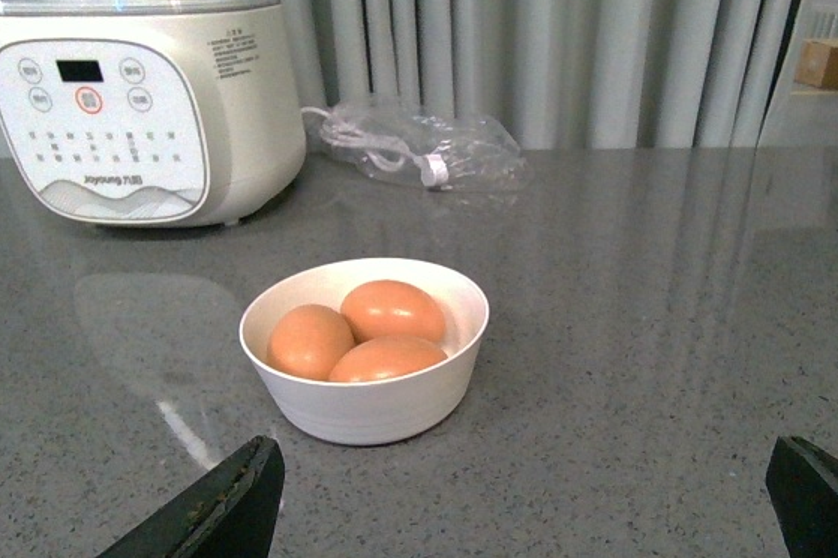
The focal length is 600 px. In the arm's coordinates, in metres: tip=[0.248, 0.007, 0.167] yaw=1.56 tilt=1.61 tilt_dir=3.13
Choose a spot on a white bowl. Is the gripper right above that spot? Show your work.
White bowl: pixel (366, 399)
Going straight down, the gripper lands: below the picture
Error right in the picture ~ -0.052 m
Error up in the picture ~ 0.124 m
Picture right, in the arm's axes = (cos(yaw), sin(yaw)) = (cos(1.56), sin(1.56)) = (0.011, 1.000)
Picture up, in the arm's axes = (-sin(yaw), cos(yaw)) = (-1.000, 0.011)
Move = error right * picture right + error up * picture up = -0.052 * (0.011, 1.000) + 0.124 * (-1.000, 0.011) = (-0.125, -0.051) m
Target = tip + move = (0.248, 0.007) + (-0.125, -0.051) = (0.123, -0.044) m
Distance to move = sqrt((-0.125)**2 + (-0.051)**2) = 0.135 m
Lined up (within 0.02 m)? 0.135 >= 0.02, so no
